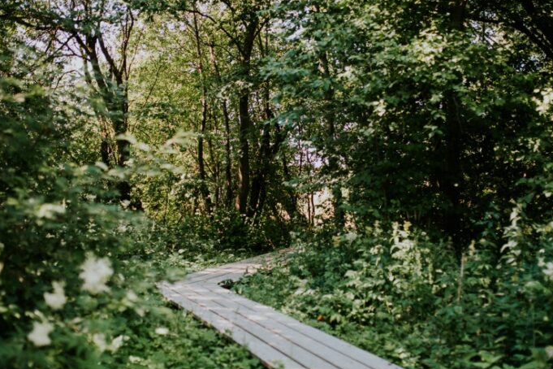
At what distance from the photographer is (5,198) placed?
3.02 meters

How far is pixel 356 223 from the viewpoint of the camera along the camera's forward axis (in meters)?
8.18

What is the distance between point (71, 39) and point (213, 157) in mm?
5586

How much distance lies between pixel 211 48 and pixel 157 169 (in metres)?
11.4

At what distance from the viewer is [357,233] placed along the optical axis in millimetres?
7796

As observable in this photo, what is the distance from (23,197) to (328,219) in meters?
7.03

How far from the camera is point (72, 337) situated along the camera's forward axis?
2180 millimetres

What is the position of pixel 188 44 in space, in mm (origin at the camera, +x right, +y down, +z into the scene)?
(-2790, -4421, 14976)

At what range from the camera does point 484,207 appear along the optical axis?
317 inches

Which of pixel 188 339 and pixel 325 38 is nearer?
pixel 188 339

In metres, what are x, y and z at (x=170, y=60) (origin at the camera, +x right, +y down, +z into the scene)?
(-3.45, -3.98, 15.22)

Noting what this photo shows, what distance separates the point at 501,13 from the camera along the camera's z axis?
11.0 meters

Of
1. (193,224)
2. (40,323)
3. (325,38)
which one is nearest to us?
(40,323)

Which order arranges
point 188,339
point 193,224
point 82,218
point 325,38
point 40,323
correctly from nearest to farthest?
1. point 40,323
2. point 82,218
3. point 188,339
4. point 325,38
5. point 193,224

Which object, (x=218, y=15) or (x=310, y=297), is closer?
(x=310, y=297)

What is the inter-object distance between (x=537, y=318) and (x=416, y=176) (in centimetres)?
381

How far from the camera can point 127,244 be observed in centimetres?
316

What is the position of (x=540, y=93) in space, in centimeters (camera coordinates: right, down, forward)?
(439, -150, 806)

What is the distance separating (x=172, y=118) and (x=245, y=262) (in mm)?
5758

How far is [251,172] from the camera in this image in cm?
1351

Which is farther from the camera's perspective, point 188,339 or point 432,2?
point 432,2

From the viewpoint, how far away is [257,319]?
559 centimetres

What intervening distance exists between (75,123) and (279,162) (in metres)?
9.58
